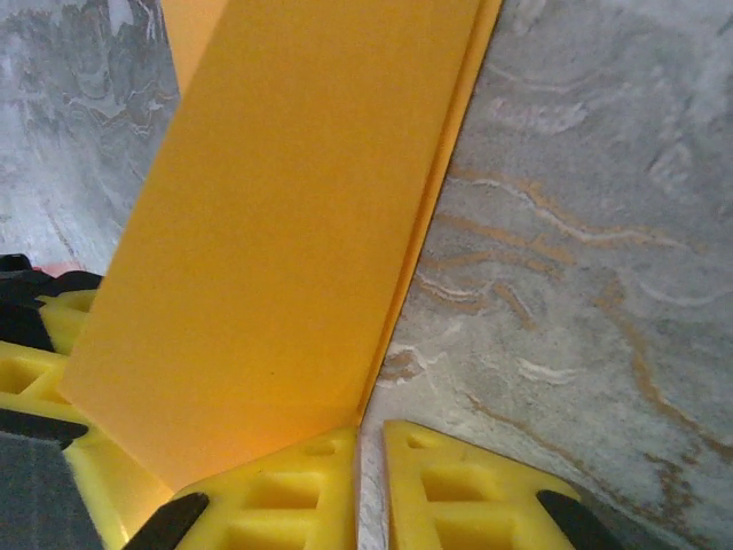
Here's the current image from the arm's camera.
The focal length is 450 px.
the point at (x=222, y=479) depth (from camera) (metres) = 0.069
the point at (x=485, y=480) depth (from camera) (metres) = 0.071
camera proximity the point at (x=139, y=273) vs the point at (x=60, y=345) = point at (x=139, y=273)
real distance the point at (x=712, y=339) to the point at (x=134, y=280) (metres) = 0.078
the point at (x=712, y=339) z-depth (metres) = 0.050
